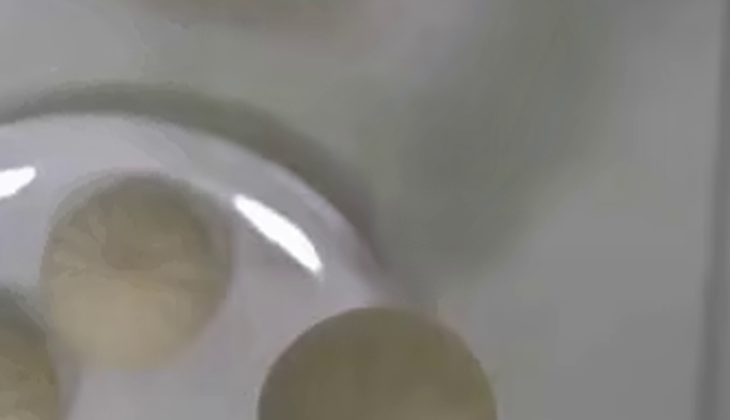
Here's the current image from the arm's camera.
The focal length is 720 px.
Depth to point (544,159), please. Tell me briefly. About 455 mm from the camera.
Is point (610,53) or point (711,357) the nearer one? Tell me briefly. Looks like point (711,357).
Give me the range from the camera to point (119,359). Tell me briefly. Around 370 mm.
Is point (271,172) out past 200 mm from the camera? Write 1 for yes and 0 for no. 1
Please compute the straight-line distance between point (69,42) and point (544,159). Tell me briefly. About 284 mm.
